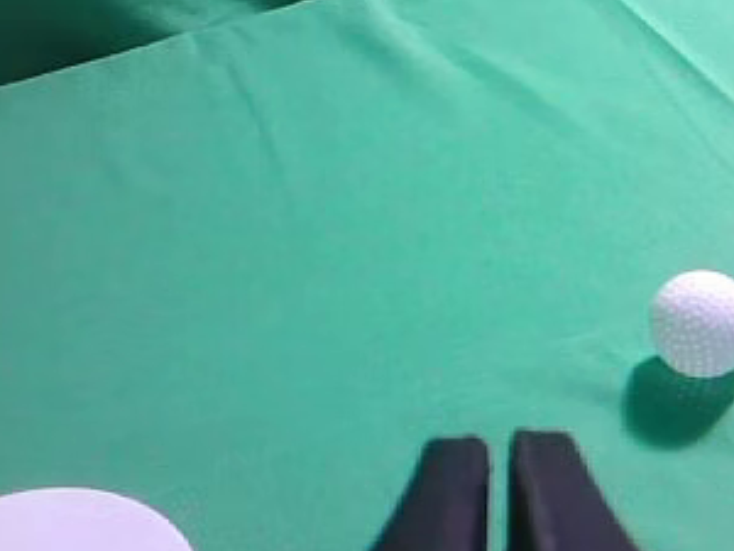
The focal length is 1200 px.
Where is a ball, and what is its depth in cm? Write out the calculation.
Location: (703, 312)
Edges: (704, 270), (704, 378)
Apparent span = 378 - 270 = 108 px
Physical span ≈ 3.9 cm
Depth = focal length × physical span / apparent span = 1200 × 3.9 / 108 = 43.3 cm
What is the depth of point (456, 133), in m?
0.619
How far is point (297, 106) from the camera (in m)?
0.657
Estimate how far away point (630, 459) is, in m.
0.430
